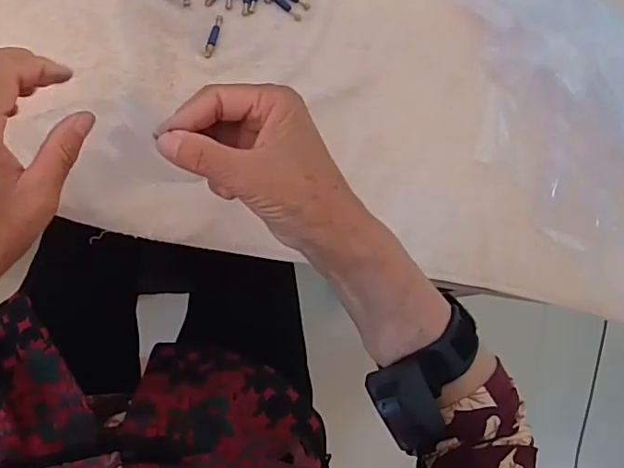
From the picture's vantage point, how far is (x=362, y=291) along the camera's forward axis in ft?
1.096

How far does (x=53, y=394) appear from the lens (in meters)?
0.476

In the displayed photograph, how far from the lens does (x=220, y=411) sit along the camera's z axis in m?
0.492

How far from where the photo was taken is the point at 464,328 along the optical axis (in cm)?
35.4

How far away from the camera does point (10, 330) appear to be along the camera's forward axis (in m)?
0.522

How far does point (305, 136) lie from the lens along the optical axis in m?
0.310

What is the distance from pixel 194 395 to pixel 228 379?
0.040 metres

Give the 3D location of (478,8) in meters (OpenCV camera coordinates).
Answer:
(0.174, -0.199, 0.502)

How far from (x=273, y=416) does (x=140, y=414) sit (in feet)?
0.479

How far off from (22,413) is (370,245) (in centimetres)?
36.1

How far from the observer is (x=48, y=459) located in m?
0.401

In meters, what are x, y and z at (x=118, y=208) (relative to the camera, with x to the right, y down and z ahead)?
(-0.133, -0.017, 0.376)

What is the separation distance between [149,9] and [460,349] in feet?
1.117

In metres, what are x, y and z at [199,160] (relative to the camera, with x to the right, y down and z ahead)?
(-0.059, -0.039, 0.293)

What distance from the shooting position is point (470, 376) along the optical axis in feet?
1.186

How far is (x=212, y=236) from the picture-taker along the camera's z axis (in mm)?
396
